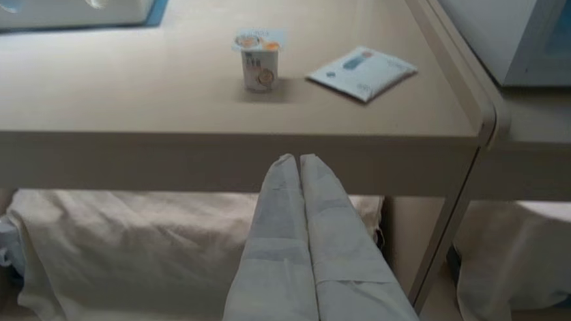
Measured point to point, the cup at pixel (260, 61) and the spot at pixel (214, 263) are 43.0 centimetres apart.
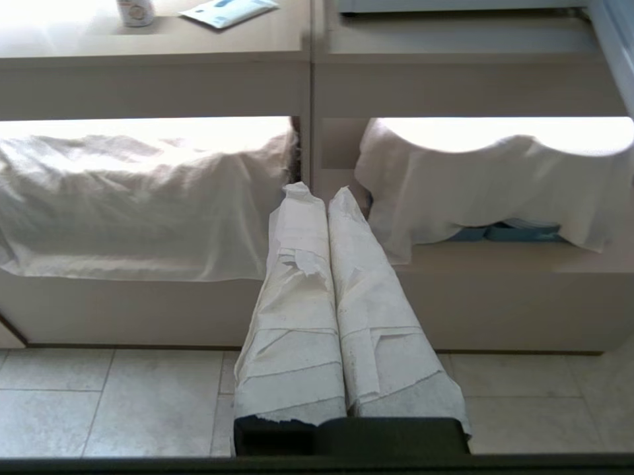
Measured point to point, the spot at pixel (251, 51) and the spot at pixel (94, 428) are 105.2 centimetres apart.
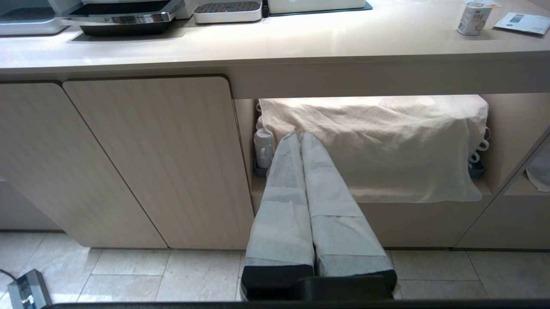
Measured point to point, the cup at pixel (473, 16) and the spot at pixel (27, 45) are 110.9 centimetres apart.
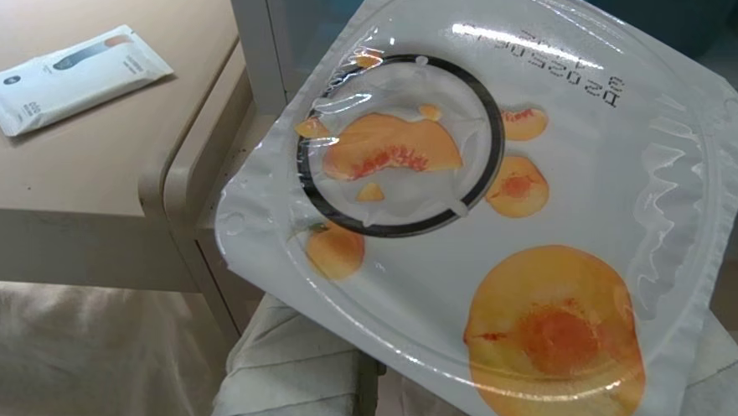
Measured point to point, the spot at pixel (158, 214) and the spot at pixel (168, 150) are 4.0 centimetres apart.
